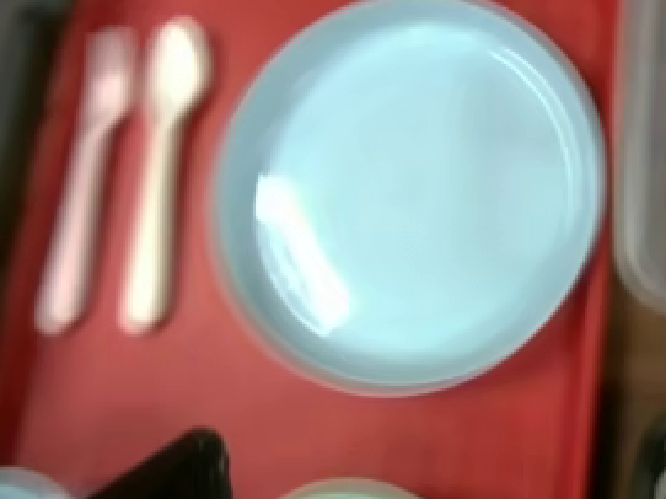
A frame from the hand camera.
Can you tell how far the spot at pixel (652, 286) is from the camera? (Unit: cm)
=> Depth: 23.8 centimetres.
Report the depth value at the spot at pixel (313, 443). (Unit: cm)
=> It's about 38.2 centimetres away.
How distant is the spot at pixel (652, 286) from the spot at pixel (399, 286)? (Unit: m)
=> roughly 0.151 metres
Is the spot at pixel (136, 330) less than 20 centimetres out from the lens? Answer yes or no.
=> no
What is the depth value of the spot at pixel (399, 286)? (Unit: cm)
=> Maybe 37.2 centimetres.
